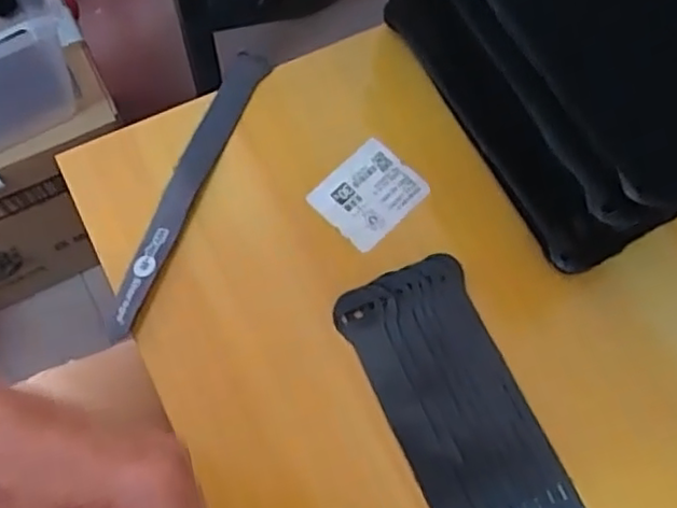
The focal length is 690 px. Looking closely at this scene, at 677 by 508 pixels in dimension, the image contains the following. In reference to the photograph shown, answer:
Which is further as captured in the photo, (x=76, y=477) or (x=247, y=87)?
(x=247, y=87)

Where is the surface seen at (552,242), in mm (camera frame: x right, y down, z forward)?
(118, -6, 383)

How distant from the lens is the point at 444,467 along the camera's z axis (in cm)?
35.6

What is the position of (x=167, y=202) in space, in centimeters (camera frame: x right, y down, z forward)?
(-9.7, -2.9, 39.2)

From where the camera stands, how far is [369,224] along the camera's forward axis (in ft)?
1.310

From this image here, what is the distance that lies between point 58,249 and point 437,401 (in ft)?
2.014

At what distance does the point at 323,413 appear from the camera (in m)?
0.367

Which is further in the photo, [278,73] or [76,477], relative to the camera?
[278,73]

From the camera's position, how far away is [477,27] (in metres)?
0.359

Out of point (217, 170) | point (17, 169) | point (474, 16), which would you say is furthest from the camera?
point (17, 169)

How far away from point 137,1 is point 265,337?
3.988 ft

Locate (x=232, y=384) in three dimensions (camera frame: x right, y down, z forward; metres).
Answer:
(-0.057, 0.070, 0.371)

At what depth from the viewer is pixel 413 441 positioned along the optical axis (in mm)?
361

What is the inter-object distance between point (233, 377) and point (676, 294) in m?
0.269

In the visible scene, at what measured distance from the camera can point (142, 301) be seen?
375 mm

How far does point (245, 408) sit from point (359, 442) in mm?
63

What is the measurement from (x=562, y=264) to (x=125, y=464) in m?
0.251

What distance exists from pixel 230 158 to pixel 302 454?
0.173 meters

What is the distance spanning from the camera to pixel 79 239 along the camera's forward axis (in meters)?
0.826

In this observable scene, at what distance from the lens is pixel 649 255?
419mm

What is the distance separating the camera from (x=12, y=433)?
9.02 inches

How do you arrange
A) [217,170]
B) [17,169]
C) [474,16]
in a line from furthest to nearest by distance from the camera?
[17,169], [217,170], [474,16]
